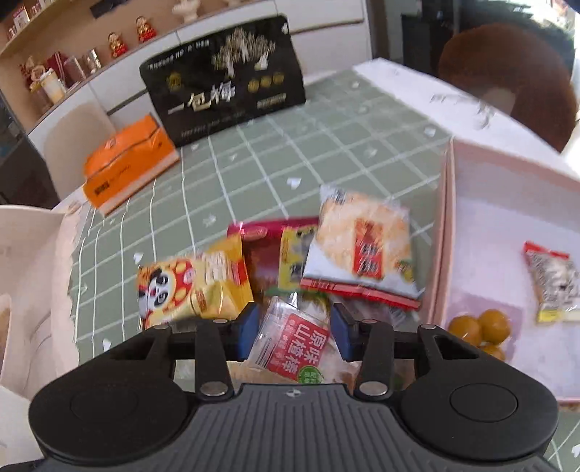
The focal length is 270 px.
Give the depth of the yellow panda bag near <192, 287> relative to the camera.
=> Its depth is about 18.2 centimetres.
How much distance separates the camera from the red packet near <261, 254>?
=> The red packet near <261, 254> sits about 22.1 centimetres away.
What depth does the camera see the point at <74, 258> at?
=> About 30.9 centimetres.
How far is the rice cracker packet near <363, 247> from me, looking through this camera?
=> It's 19.3 centimetres away.
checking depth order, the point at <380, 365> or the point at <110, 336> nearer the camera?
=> The point at <380, 365> is in front.
